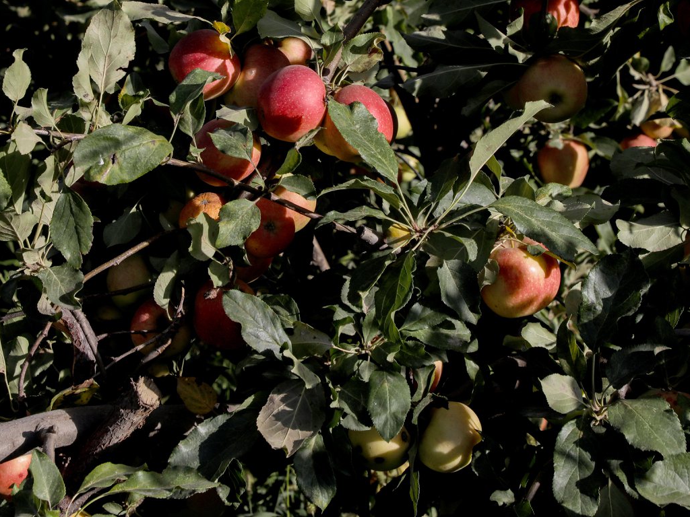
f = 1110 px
the thin twig at (127, 254) camera distance (cm): 95
the red apple at (521, 280) width (cm): 7
